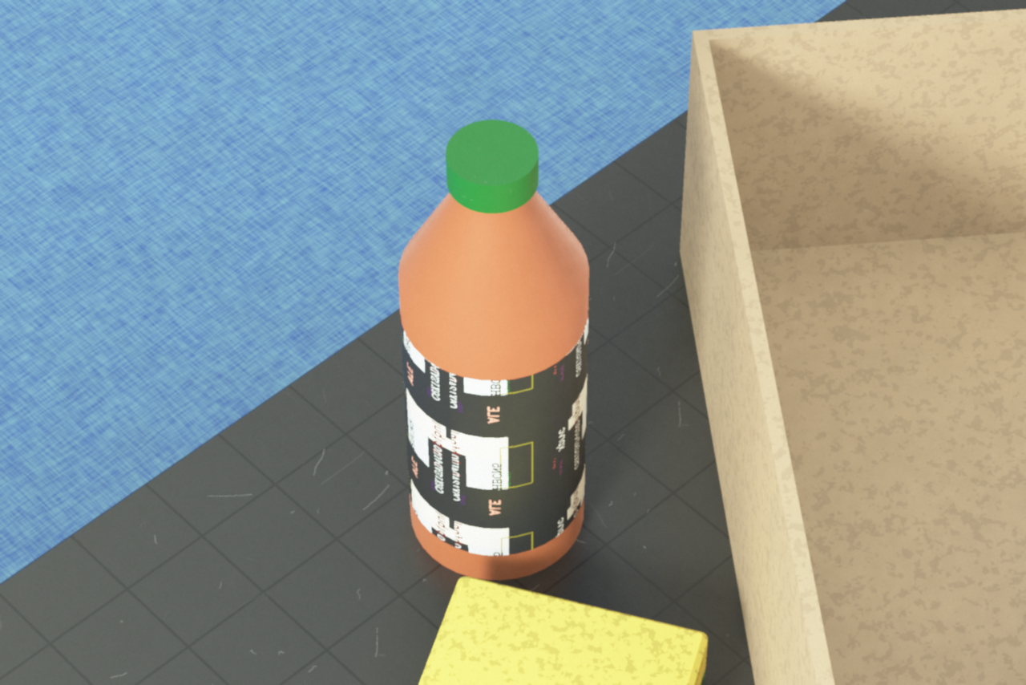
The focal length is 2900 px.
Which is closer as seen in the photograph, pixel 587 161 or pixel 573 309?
pixel 573 309

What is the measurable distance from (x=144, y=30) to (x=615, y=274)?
3.701 ft

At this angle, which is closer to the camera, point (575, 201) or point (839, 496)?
point (839, 496)

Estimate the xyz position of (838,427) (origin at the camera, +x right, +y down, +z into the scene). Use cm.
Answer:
(12.3, 3.2, 109.8)

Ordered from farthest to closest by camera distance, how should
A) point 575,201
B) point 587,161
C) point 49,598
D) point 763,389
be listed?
point 587,161 > point 575,201 > point 49,598 > point 763,389

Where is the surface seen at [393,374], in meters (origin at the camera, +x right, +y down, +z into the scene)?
(-0.046, 0.012, 1.121)

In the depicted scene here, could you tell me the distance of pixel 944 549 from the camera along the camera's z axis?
1.060 metres

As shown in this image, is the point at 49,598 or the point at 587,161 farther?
the point at 587,161

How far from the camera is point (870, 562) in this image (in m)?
1.057

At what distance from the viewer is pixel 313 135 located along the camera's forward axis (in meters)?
2.139

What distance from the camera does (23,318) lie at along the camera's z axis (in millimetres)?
2023

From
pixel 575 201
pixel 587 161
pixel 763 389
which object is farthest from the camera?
pixel 587 161

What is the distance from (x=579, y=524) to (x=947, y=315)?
7.05 inches

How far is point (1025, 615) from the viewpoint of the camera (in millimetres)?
1041

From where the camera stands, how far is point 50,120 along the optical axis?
2.151m

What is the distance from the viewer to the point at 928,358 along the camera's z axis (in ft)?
3.677

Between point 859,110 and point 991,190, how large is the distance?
75 millimetres

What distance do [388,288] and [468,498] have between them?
40.36 inches

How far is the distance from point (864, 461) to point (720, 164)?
137 millimetres

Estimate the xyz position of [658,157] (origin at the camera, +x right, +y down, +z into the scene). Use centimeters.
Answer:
(6.0, -7.6, 119.7)

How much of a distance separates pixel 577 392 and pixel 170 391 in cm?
101.0

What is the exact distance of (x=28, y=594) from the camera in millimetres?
1053

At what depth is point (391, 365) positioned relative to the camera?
44.23 inches
